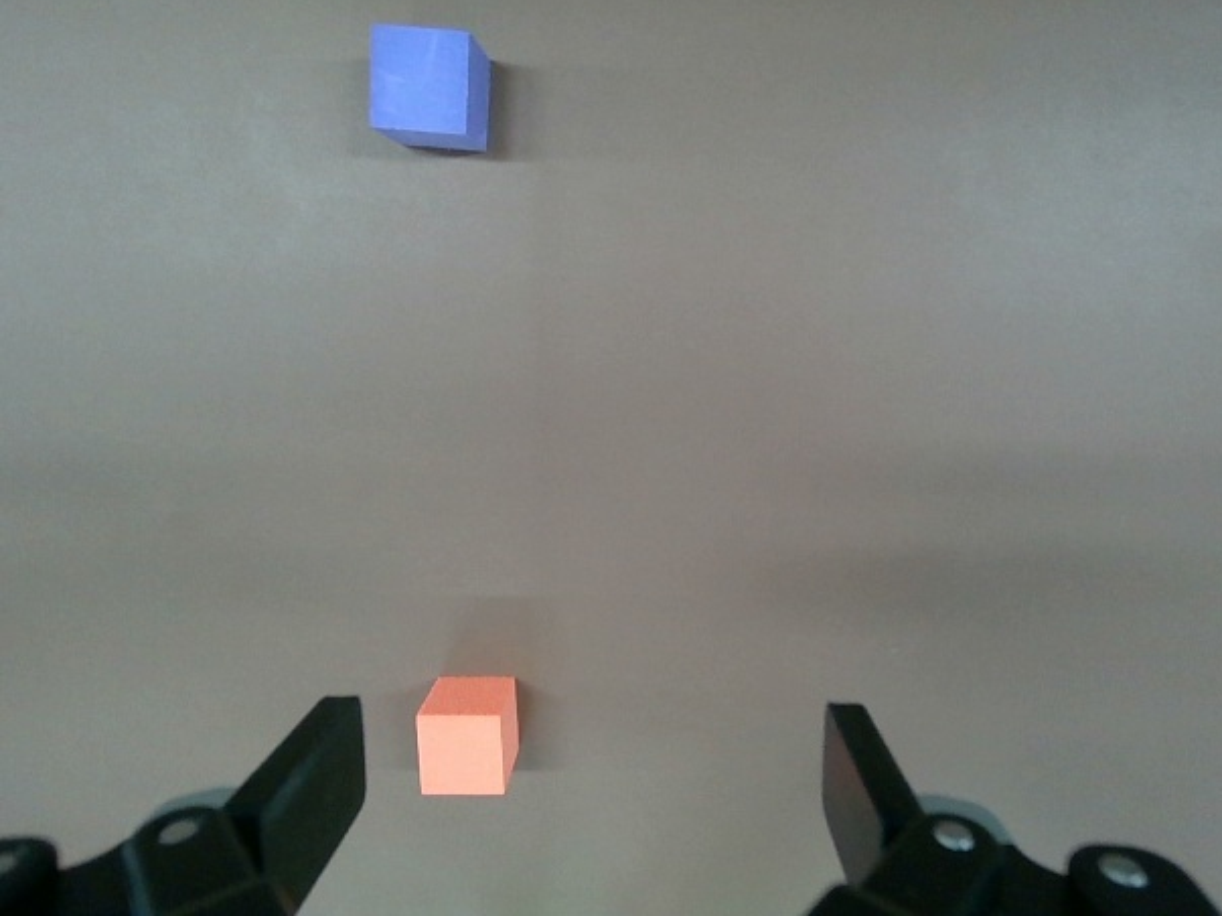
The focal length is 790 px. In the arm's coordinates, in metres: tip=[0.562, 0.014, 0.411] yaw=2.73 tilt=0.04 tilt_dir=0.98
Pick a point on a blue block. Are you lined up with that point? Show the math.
Blue block: pixel (430, 73)
Spot straight below the gripper: (637, 425)
Error right in the image ~ -0.120 m
Error up in the image ~ 0.228 m
Image right, in the arm's axes = (cos(yaw), sin(yaw)) = (cos(2.73), sin(2.73)) = (-0.916, 0.400)
Image up, in the arm's axes = (-sin(yaw), cos(yaw)) = (-0.400, -0.916)
Move = error right * image right + error up * image up = -0.120 * (-0.916, 0.400) + 0.228 * (-0.400, -0.916) = (0.019, -0.257) m
New position = tip + move = (0.562, 0.014) + (0.019, -0.257) = (0.581, -0.243) m
Distance to move = sqrt(0.019**2 + (-0.257)**2) = 0.258 m
Lined up (within 0.02 m)? 0.258 >= 0.02, so no
